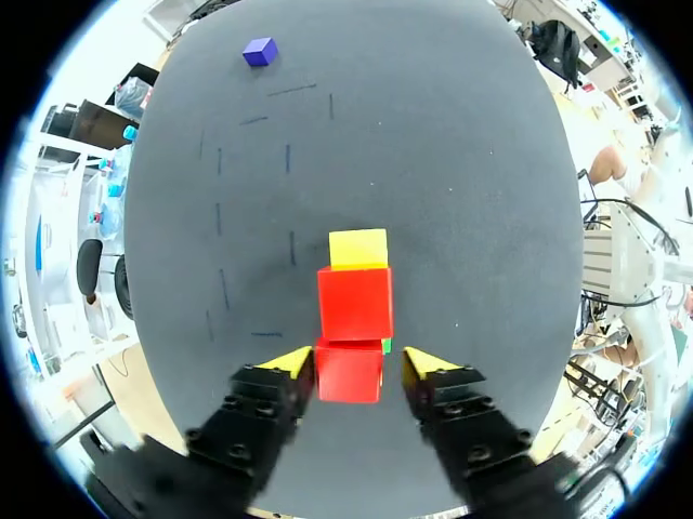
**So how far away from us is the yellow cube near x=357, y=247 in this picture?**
4.7 inches

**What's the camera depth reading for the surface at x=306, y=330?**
8.5 inches

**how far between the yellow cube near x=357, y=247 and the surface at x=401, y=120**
6.5 inches

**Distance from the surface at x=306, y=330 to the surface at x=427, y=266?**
5.2 inches

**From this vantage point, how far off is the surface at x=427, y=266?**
8.2 inches

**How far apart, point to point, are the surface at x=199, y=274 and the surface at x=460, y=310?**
11.2 inches

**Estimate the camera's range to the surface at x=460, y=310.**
8.3 inches

